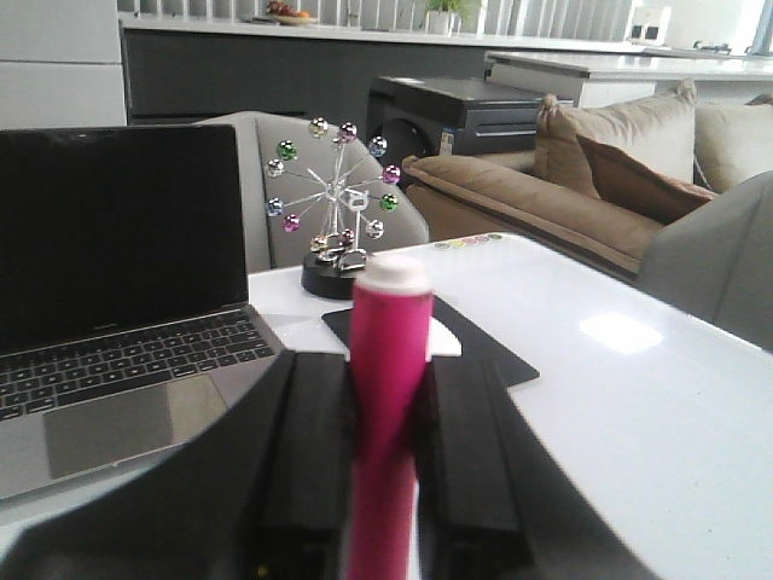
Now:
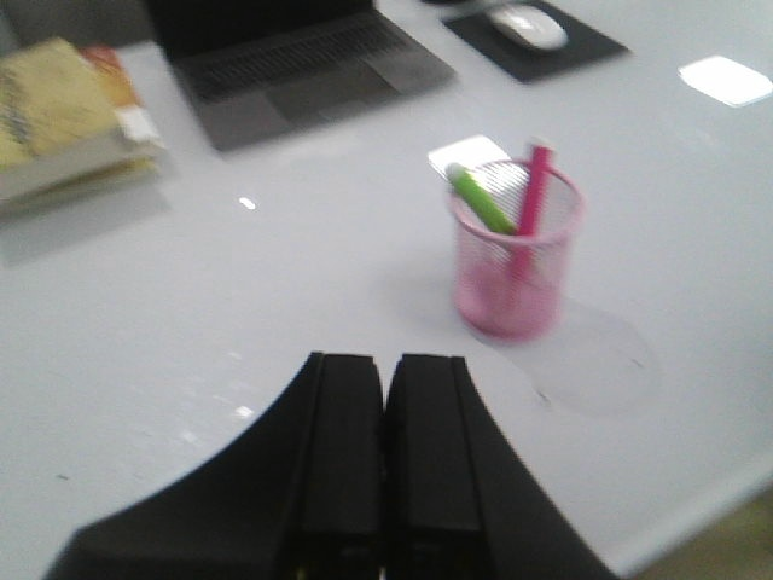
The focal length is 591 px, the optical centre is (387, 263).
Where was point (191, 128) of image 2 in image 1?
out of view
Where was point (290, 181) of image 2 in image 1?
out of view
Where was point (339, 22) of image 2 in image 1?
[192, 311]
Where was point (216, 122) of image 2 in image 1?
out of view
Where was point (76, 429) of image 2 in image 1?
out of view
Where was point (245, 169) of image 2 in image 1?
out of view
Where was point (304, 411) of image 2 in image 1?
on the gripper
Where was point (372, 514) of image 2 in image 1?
on the gripper
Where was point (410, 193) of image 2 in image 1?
out of view
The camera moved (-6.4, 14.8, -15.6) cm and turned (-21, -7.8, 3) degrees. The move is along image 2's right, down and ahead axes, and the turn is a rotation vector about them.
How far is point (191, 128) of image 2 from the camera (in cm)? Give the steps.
In image 1: out of view, so can't triangulate
Depth ≈ 66.6 cm
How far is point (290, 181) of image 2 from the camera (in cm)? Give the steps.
In image 1: out of view, so can't triangulate
Depth ≈ 58.9 cm
